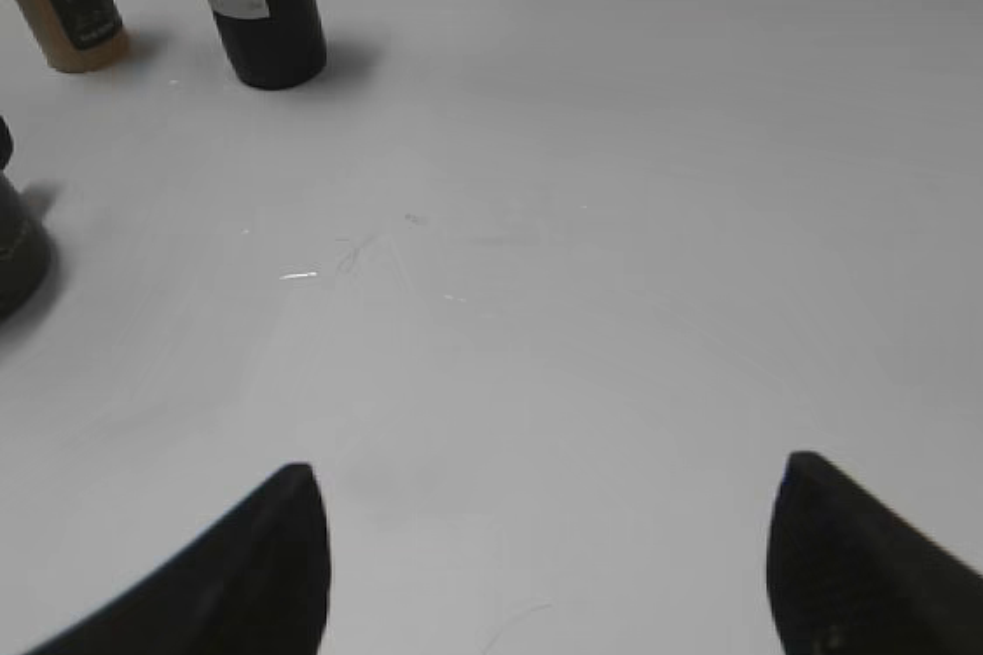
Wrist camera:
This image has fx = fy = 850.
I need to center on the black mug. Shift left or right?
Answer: Left.
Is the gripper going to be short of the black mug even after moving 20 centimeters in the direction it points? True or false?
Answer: True.
